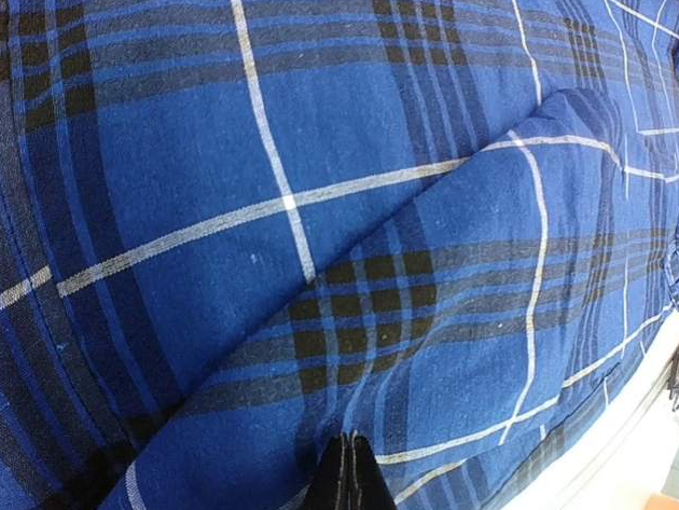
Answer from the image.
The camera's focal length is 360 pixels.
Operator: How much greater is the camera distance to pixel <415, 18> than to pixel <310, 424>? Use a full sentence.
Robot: Taking pixel <310, 424> as the reference, pixel <415, 18> is farther away by 2.3 centimetres.
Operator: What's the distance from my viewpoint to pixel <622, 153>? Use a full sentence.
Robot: The camera sees pixel <622, 153> at a depth of 15.8 centimetres.
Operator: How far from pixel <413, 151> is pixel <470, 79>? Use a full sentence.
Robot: The straight-line distance between pixel <470, 79> and pixel <413, 151> is 4.2 centimetres.
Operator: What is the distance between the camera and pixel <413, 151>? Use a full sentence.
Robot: Pixel <413, 151> appears at a camera distance of 10.5 centimetres.
